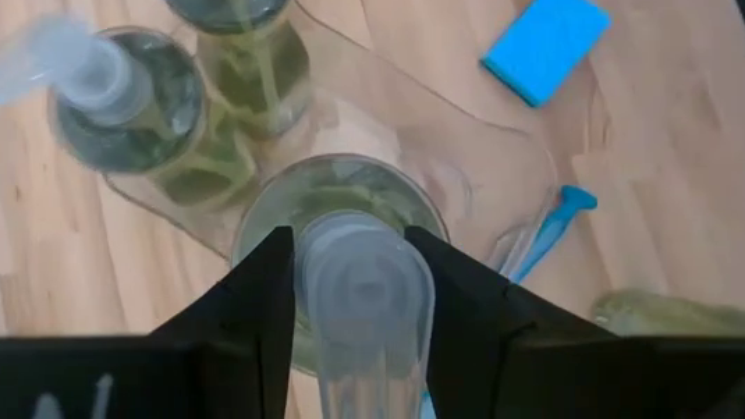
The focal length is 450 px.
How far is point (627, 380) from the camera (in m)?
0.040
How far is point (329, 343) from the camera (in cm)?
8.1
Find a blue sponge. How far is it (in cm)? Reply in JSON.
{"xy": [532, 59], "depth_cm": 38.0}
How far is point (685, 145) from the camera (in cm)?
38.8
